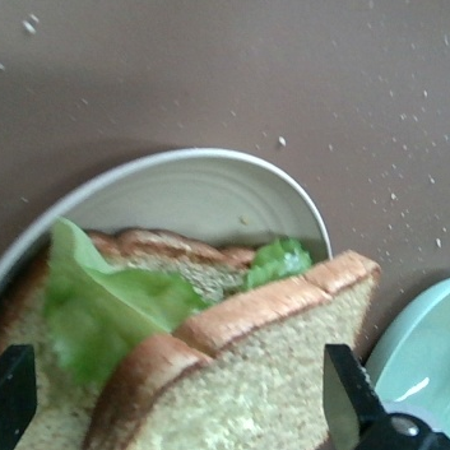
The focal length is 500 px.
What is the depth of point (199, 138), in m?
0.244
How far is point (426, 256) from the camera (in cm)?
39.3
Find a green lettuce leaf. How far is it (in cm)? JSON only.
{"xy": [101, 304], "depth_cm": 19.5}
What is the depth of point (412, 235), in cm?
37.3
